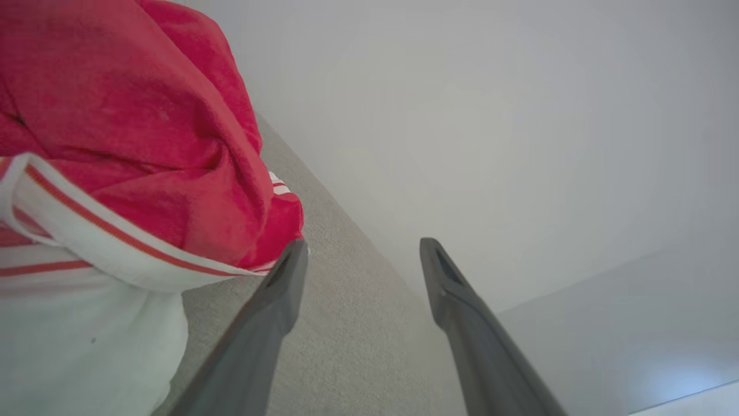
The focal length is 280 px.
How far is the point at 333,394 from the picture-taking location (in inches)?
8.71

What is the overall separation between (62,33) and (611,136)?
71.7 cm

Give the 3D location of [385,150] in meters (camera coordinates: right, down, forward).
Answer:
(0.036, -0.097, 0.554)

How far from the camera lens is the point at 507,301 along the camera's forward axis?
2.552 ft

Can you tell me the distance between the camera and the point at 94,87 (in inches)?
4.49

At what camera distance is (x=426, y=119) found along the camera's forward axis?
51.8 centimetres

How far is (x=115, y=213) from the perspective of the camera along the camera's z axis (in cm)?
11.6

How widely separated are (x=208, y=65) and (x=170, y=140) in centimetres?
8.1

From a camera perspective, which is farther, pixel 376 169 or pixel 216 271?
pixel 376 169

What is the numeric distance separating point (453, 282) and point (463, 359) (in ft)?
0.062

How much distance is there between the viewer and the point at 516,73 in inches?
18.44

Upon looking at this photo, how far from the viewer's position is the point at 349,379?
24.3 cm

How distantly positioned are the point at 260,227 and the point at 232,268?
0.027 metres

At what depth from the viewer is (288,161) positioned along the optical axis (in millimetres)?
360

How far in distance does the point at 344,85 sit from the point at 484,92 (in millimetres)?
242

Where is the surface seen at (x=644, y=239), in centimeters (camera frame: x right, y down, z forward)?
(65.4, 9.2, 63.8)

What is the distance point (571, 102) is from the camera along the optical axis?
1.603 feet

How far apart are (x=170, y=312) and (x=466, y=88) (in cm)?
50.2

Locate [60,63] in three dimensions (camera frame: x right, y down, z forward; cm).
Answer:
(-12.4, -5.6, 10.7)

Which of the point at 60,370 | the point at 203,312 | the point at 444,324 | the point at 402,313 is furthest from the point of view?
the point at 402,313

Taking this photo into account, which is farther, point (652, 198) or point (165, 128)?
point (652, 198)

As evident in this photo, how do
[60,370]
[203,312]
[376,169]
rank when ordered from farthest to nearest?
[376,169] > [203,312] > [60,370]
